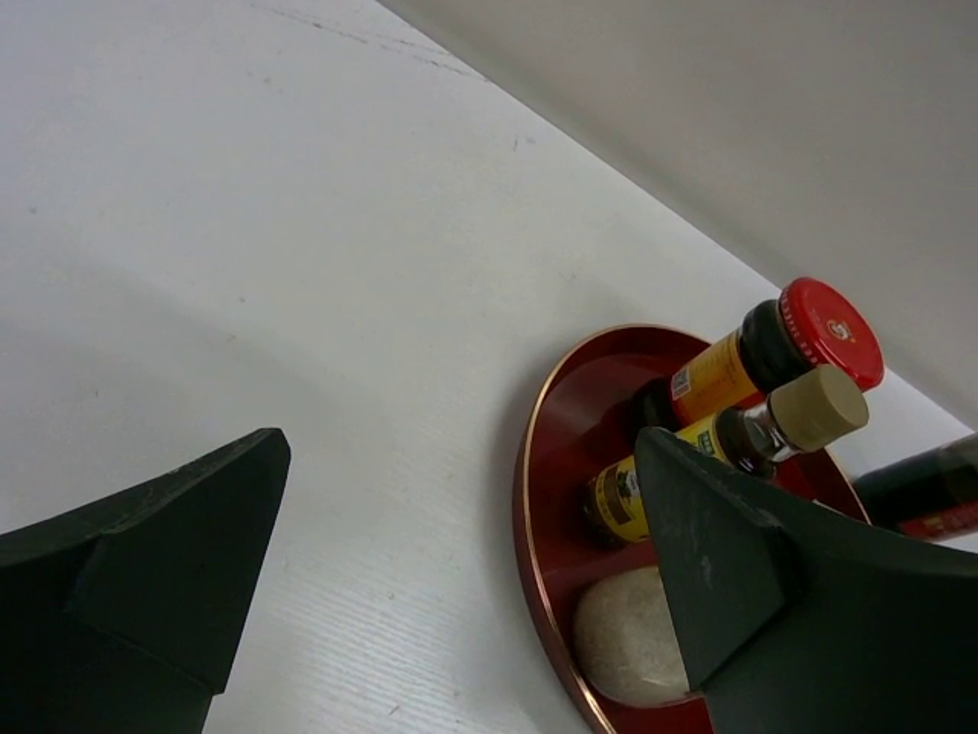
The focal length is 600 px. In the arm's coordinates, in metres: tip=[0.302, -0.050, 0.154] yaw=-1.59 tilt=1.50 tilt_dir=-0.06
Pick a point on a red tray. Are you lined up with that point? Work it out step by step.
Red tray: pixel (575, 436)
Where the gripper would land if it went straight down: (300, 583)
Error right in the picture ≈ 0.147 m
Error up in the picture ≈ 0.106 m
Picture right, in the arm's axes = (cos(yaw), sin(yaw)) = (cos(-1.59), sin(-1.59)) = (-0.019, -1.000)
Picture up, in the arm's axes = (-sin(yaw), cos(yaw)) = (1.000, -0.019)
Move = error right × picture right + error up × picture up = 0.147 × (-0.019, -1.000) + 0.106 × (1.000, -0.019) = (0.103, -0.149) m
Goal = tip + move = (0.302, -0.050) + (0.103, -0.149) = (0.405, -0.199) m
Length of the move = √(0.103² + (-0.149)²) = 0.181 m
Lined up (within 0.02 m)? 0.181 ≥ 0.02, so no
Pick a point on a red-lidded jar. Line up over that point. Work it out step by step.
Red-lidded jar: pixel (803, 329)
Where the gripper would land if it went straight down: (300, 583)
Error right in the picture ≈ 0.184 m
Error up in the picture ≈ 0.110 m
Picture right, in the arm's axes = (cos(yaw), sin(yaw)) = (cos(-1.59), sin(-1.59)) = (-0.019, -1.000)
Picture up, in the arm's axes = (-sin(yaw), cos(yaw)) = (1.000, -0.019)
Move = error right × picture right + error up × picture up = 0.184 × (-0.019, -1.000) + 0.110 × (1.000, -0.019) = (0.107, -0.186) m
Goal = tip + move = (0.302, -0.050) + (0.107, -0.186) = (0.409, -0.236) m
Length of the move = √(0.107² + (-0.186)²) = 0.215 m
Lined up before moving (within 0.02 m)? 0.215 ≥ 0.02, so no
